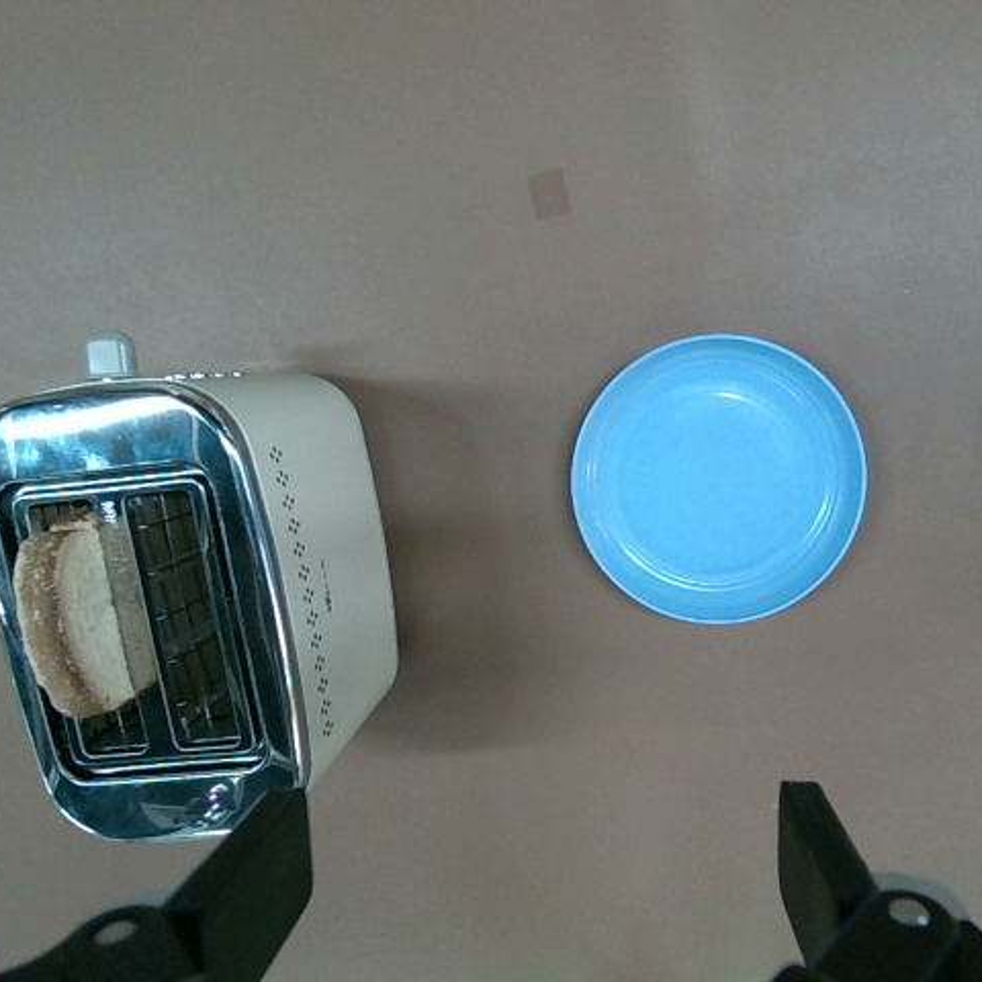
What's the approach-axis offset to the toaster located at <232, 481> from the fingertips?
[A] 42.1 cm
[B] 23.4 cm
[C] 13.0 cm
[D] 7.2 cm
B
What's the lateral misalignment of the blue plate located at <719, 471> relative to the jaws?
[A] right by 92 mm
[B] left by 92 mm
A
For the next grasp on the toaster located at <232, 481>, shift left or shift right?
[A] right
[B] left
B
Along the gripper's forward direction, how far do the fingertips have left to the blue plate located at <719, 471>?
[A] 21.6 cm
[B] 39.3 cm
B
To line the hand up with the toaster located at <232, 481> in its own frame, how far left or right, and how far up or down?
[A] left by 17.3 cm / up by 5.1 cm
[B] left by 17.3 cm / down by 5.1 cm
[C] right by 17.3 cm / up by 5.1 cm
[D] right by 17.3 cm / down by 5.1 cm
A
